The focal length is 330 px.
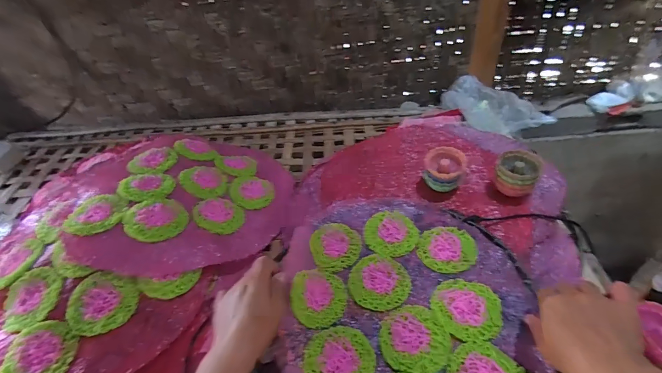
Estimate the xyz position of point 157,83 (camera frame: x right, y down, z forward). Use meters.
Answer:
(-0.536, -0.317, 1.032)

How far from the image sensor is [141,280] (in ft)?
1.433

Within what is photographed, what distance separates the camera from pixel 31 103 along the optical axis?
1.034 m

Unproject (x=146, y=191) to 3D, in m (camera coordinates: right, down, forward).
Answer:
(-0.290, 0.008, 0.525)

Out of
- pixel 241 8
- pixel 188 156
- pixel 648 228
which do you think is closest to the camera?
pixel 188 156

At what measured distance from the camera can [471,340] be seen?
0.380 m

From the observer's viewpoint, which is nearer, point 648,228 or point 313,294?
point 313,294

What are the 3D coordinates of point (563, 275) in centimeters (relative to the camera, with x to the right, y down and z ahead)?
(29.4, 11.3, 42.2)

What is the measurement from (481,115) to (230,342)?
618 millimetres

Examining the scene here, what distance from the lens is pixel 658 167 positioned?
1.088m

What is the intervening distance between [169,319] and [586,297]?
47.4 centimetres

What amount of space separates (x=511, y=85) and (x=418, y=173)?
0.652m

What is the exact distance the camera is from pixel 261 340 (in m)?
0.331

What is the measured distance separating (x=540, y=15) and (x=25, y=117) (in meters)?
1.671

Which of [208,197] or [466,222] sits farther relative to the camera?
[208,197]

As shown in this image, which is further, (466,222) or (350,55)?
(350,55)

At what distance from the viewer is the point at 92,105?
3.394ft

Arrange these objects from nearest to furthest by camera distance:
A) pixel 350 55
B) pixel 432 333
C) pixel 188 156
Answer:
pixel 432 333
pixel 188 156
pixel 350 55

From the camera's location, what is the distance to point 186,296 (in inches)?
17.56

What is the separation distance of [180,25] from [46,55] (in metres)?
0.419

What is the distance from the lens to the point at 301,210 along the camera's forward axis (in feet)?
1.849

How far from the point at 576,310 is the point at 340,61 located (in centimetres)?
82.3

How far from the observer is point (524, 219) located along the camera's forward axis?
49.1cm
